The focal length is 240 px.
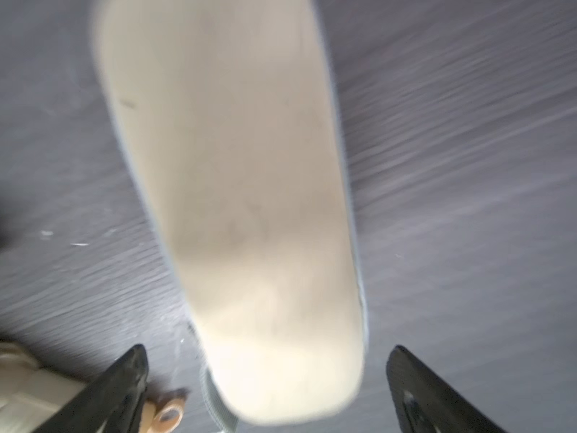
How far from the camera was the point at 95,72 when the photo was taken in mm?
107

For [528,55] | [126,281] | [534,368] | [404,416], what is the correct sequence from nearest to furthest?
1. [404,416]
2. [528,55]
3. [126,281]
4. [534,368]

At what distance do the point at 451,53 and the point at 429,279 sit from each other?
10.7cm

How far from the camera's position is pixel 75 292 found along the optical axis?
0.462 ft

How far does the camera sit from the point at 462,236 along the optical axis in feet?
0.45

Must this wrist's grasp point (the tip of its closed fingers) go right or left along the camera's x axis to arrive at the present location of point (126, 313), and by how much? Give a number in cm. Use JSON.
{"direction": "left", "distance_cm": 9.7}

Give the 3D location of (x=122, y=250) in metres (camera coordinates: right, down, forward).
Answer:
(-0.095, 0.018, 0.134)

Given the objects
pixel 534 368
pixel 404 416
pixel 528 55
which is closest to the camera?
pixel 404 416

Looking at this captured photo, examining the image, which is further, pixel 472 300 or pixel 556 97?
pixel 472 300

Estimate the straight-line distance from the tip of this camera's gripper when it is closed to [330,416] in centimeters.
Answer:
12.5

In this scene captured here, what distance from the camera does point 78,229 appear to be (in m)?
0.13

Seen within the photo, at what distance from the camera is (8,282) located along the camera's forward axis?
137 mm

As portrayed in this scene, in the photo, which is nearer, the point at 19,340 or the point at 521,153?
the point at 521,153

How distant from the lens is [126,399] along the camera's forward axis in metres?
0.08

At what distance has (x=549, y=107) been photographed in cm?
12.0

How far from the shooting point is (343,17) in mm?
105

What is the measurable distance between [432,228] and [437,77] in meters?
0.07

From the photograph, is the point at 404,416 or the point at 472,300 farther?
the point at 472,300

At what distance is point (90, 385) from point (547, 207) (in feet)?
0.69

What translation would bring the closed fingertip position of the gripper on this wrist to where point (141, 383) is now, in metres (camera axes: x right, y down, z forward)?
(-0.050, 0.006, -0.008)

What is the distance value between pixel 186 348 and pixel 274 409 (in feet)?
0.24

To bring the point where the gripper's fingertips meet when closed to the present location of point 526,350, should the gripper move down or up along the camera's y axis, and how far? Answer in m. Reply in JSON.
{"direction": "down", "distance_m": 0.030}

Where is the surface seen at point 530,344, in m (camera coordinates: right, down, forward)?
(0.155, 0.077, 0.163)

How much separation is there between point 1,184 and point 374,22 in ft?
0.65

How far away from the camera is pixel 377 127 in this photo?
11.8cm

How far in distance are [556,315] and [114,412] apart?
23.4cm

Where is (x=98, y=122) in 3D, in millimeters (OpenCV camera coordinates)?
(-92, -42, 113)
